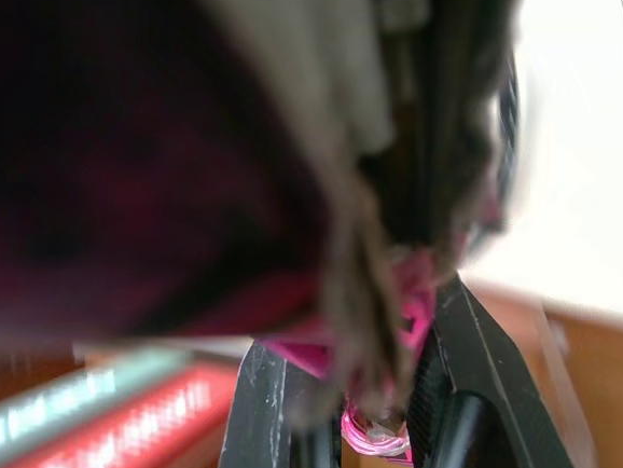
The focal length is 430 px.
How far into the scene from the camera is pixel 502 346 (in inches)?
2.61

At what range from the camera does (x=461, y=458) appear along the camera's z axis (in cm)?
6.3

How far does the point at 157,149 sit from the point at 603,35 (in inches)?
16.38

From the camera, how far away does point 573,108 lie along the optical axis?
14.71 inches

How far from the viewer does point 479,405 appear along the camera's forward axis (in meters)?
0.060

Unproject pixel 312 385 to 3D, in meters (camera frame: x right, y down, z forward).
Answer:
(0.000, 0.023, 0.065)

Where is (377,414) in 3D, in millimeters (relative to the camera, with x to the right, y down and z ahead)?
(11, 30, 71)

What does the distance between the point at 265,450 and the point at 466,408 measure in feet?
0.094

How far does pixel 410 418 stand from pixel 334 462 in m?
0.014

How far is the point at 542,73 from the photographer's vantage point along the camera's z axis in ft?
1.319

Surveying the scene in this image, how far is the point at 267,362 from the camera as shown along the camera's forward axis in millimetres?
68

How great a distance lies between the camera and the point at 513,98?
42.7cm

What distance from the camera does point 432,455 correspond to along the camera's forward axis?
66 mm

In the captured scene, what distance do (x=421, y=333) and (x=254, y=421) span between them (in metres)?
0.029

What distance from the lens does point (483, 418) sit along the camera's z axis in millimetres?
60

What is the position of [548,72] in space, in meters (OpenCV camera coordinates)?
(0.224, -0.153, 0.397)
